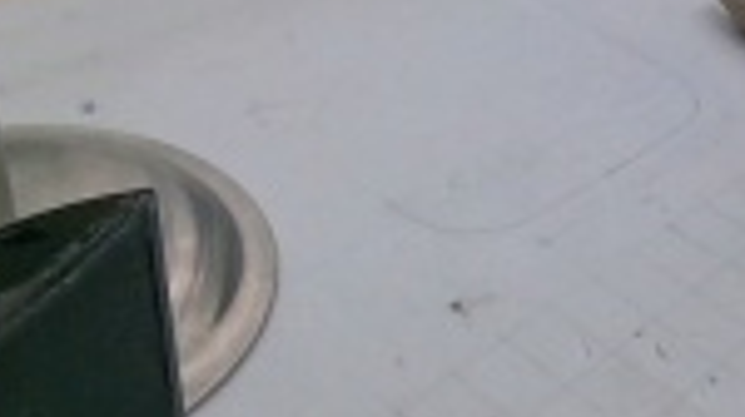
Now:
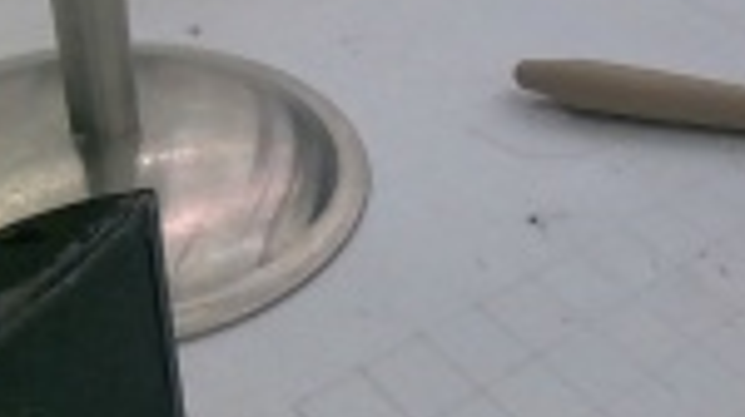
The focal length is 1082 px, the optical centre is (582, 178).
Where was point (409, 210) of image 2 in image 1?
[322, 304]
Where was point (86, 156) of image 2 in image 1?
out of view
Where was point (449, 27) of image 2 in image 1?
[365, 87]
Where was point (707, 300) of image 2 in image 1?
[645, 387]
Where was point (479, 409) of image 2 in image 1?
out of view
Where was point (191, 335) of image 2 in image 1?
out of view
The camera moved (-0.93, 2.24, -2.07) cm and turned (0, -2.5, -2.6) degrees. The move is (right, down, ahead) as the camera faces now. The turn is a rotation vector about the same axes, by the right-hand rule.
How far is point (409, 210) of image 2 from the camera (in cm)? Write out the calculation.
Same point in image 1: (322, 304)
Lens distortion: small
Without the rotation = (322, 304) rotated by (0, 2.5, 2.6) degrees = (366, 292)
Parallax in y = 292 - 210 = 82 px
Pixels from centre = 292 - 178 = 114 px
Depth = (focal length * move down - pixels from centre * move ahead) / parallax = (1082 * 2.24 - 114 * (-2.07)) / 82 = (2423.68 - (-235.98)) / 82 = 2659.66 / 82 = 32.4 cm
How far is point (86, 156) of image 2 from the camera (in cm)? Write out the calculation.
Same point in image 1: out of view, so can't triangulate
Depth ~ 30.4 cm
